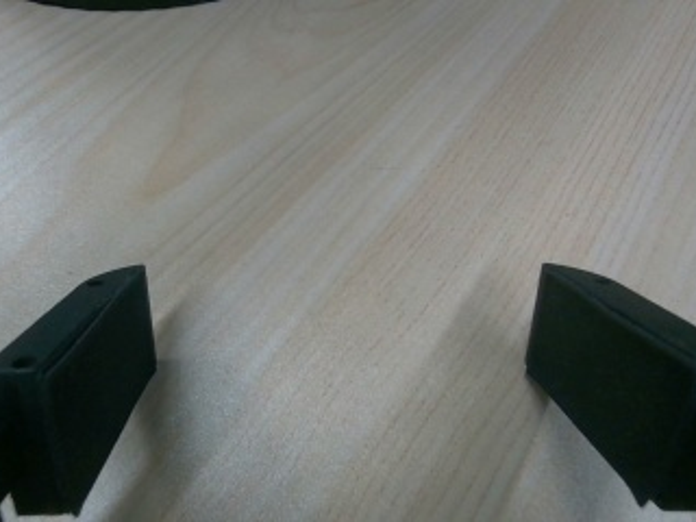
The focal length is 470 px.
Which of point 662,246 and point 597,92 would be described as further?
point 597,92

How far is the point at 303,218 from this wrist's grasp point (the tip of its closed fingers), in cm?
2.2

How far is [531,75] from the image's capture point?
15.3 cm

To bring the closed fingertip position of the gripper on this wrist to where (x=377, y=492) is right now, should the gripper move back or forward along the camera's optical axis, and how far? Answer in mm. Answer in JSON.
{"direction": "back", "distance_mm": 22}

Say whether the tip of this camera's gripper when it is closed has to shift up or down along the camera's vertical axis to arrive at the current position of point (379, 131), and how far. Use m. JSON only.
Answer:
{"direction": "up", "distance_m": 0.045}

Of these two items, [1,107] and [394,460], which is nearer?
[394,460]

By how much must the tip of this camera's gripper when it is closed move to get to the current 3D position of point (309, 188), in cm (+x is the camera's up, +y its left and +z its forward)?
(2.7, 1.0, 1.1)

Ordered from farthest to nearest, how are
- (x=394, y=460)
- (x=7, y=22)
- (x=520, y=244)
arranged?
(x=7, y=22), (x=520, y=244), (x=394, y=460)

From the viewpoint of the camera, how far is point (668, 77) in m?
0.16

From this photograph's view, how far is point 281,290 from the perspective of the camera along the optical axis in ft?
0.36

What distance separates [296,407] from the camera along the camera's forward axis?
0.10 meters

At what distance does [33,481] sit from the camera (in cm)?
5.8

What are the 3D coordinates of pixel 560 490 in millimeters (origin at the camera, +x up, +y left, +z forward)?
(-45, -41, 95)

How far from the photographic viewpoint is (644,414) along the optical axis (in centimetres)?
6.9

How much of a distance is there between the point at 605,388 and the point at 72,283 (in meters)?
0.11

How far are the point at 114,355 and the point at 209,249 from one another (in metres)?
0.04

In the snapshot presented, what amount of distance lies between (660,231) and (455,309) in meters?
0.06

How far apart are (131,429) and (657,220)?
0.450 feet

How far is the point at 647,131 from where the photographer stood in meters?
0.14

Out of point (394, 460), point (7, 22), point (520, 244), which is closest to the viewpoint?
point (394, 460)

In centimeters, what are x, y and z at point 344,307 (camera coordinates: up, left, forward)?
(-1.1, 0.1, 10.9)

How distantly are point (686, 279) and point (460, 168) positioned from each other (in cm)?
6.0

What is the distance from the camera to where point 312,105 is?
13.9 centimetres

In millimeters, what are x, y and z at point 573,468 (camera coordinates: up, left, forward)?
(-41, -44, 97)

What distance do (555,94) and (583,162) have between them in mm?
26

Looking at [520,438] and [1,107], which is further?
[1,107]

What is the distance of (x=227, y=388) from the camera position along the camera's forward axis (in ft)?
0.32
